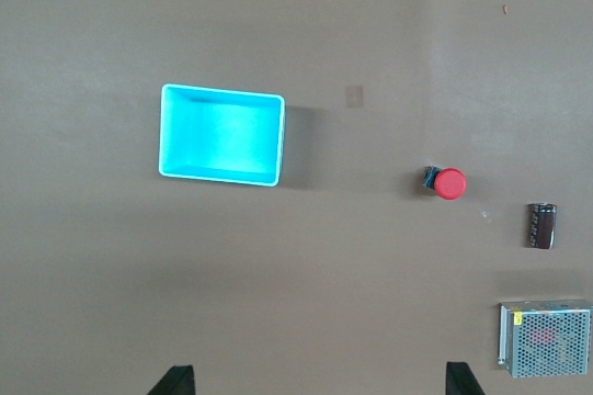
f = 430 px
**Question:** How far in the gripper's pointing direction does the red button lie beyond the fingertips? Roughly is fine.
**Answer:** About 36 centimetres.

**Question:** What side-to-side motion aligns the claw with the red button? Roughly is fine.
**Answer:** Right by 13 centimetres.

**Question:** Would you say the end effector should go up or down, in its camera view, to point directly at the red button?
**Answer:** Up.

